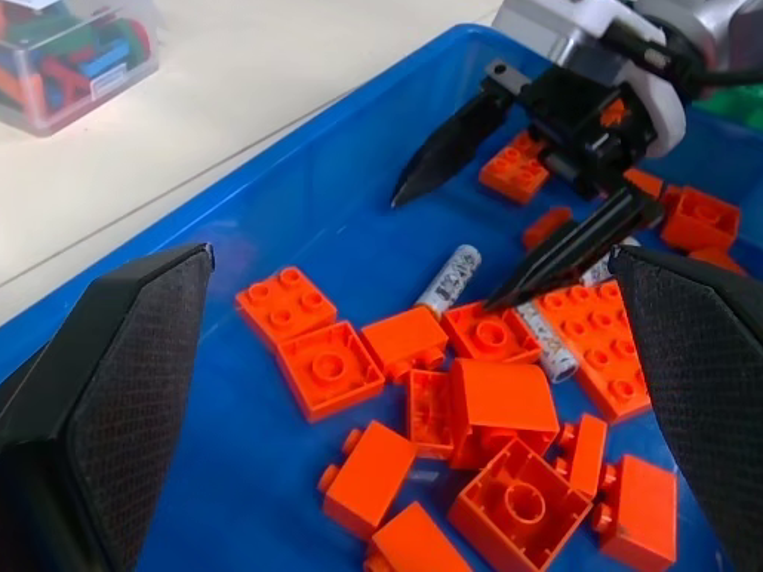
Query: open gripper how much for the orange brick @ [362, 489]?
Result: 18 mm
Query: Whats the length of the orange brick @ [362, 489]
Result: 32 mm
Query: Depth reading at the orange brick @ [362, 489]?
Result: 181 mm
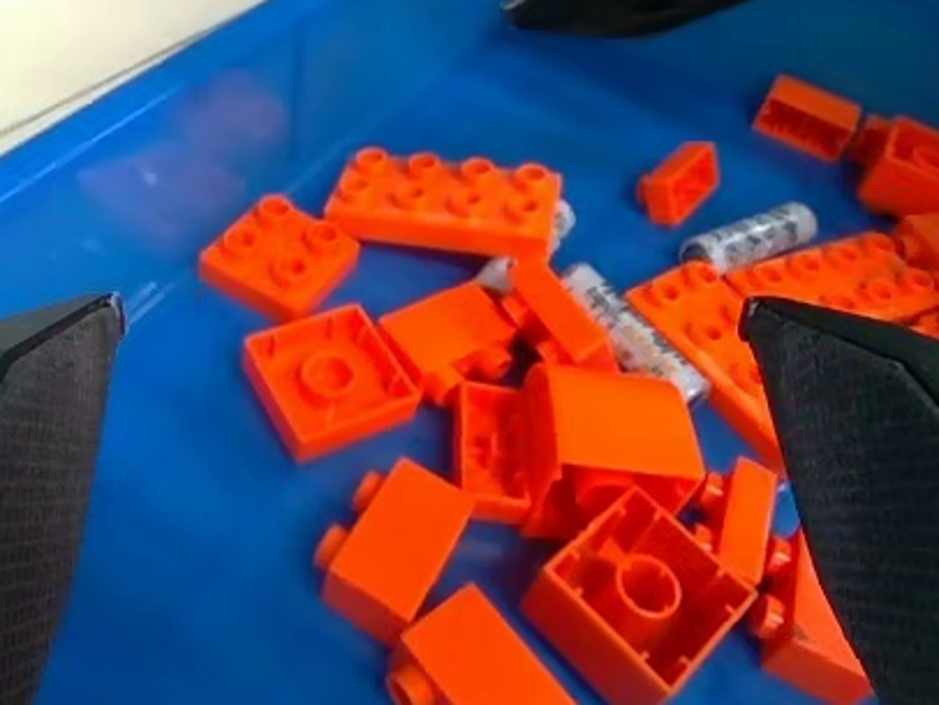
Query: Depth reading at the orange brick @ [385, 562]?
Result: 176 mm
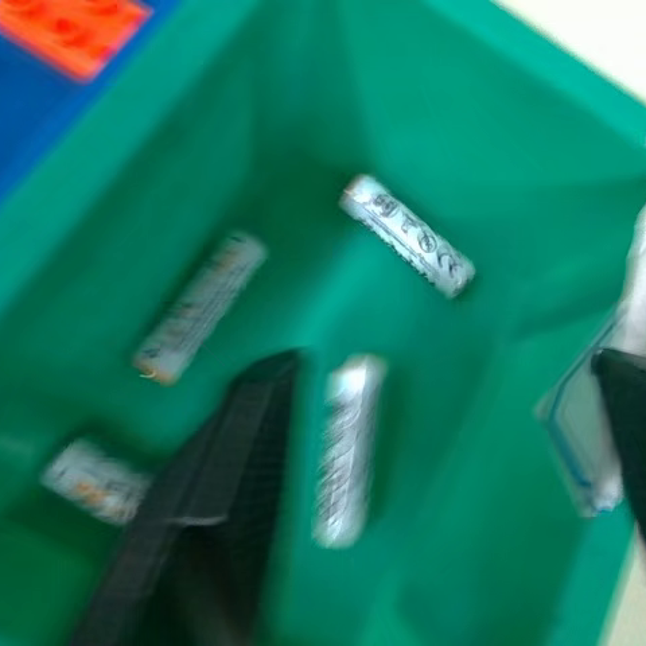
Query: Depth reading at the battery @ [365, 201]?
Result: 184 mm
